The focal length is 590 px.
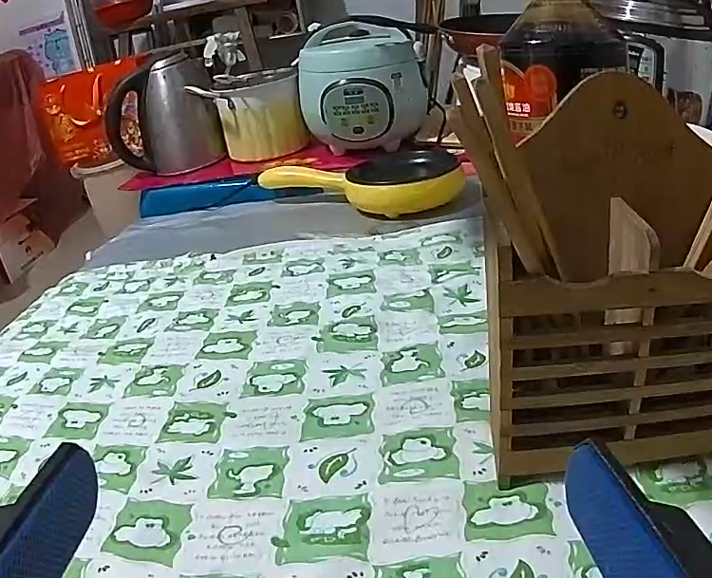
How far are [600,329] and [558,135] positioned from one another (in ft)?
0.318

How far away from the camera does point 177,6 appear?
1.906m

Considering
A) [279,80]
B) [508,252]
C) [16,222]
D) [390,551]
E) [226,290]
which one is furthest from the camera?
[16,222]

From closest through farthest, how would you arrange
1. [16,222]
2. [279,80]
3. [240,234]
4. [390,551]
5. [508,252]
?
1. [508,252]
2. [390,551]
3. [240,234]
4. [279,80]
5. [16,222]

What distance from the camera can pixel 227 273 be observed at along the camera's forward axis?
0.585 meters

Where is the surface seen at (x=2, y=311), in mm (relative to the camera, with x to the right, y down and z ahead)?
(-1132, 75, 1630)

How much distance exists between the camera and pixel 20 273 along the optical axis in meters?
1.824

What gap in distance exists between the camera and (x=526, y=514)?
268 mm

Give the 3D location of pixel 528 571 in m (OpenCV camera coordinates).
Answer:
(0.079, 0.128, 0.236)

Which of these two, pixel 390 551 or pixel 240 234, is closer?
pixel 390 551

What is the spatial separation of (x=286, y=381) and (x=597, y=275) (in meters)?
0.219

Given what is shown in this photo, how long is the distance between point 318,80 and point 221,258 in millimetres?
421

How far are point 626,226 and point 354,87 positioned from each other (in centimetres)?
69.4

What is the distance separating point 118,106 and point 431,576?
975mm

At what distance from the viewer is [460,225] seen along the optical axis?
61.9 cm

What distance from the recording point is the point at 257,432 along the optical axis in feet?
1.154

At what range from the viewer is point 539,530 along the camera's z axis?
257mm

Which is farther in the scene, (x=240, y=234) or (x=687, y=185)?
(x=240, y=234)

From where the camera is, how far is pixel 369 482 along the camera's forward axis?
0.994 feet

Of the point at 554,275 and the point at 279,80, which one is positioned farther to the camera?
the point at 279,80

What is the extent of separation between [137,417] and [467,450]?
22.0 cm

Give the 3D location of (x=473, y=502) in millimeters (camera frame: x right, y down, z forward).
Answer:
(61, 109, 282)

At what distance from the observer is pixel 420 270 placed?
0.533 m
